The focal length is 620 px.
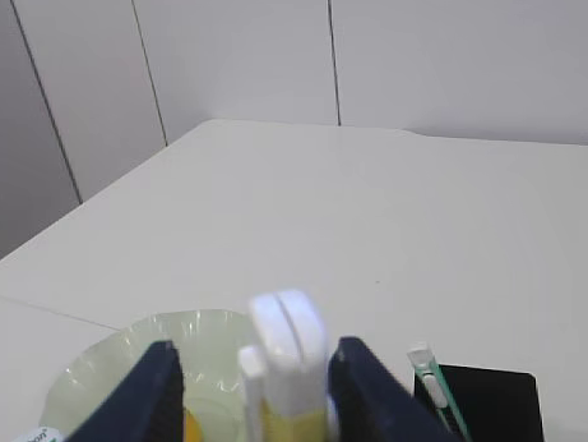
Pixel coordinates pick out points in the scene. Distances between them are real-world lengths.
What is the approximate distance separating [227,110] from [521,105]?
1.811ft

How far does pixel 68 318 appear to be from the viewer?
71.9cm

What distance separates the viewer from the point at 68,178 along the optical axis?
5.252 feet

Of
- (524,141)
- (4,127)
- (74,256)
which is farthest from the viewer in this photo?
(4,127)

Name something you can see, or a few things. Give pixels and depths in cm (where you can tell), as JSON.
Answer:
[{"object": "green-and-white knife", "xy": [427, 377], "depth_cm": 42.6}, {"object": "plate", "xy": [119, 372]}]

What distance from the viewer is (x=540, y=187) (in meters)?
0.841

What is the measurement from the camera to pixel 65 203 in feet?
5.272

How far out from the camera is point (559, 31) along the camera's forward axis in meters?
0.889

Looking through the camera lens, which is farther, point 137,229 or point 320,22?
point 320,22

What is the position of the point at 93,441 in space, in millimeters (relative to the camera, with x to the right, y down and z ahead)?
(-26, 29, 80)

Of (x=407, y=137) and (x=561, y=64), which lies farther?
(x=407, y=137)

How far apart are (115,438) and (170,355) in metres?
0.026

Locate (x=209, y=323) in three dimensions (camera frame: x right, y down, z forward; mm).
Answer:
(-81, 99, 596)

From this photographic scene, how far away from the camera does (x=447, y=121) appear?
40.66 inches

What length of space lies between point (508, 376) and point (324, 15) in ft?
2.519

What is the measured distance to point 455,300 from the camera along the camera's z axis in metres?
0.659

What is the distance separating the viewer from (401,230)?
793 millimetres

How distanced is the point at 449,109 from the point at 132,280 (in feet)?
1.880
